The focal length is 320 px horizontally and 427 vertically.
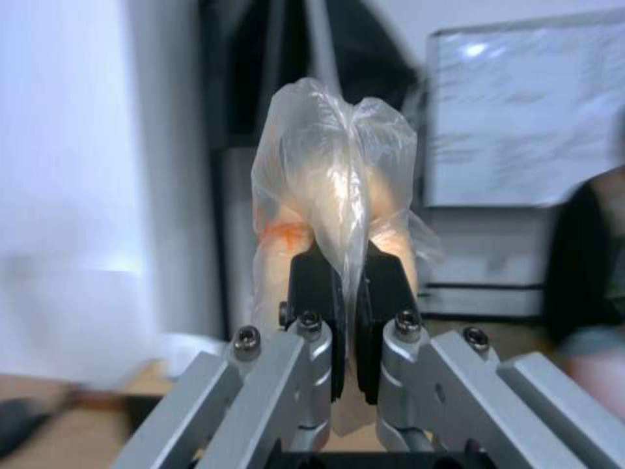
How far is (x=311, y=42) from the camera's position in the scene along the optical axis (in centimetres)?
93.4

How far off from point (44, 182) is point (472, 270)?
2.549 meters

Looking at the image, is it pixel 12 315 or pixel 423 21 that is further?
pixel 423 21

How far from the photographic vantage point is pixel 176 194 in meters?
0.710

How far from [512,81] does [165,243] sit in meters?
2.162

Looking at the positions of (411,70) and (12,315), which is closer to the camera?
(12,315)

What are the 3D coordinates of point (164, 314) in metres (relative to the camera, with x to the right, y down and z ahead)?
(-0.321, 0.130, 0.677)

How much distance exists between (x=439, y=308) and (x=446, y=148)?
0.978 metres

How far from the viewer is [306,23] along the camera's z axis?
3.015ft

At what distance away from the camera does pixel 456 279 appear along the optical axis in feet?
8.119

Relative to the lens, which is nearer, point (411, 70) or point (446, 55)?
point (411, 70)

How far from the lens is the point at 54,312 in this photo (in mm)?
705

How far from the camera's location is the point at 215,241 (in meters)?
0.759

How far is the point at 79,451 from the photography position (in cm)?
56.7

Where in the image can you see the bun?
(331, 182)

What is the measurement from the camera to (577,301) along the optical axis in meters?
1.303

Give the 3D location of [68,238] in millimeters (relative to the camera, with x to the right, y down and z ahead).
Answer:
(-524, 8, 667)

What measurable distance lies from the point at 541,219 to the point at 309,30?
217.7 cm
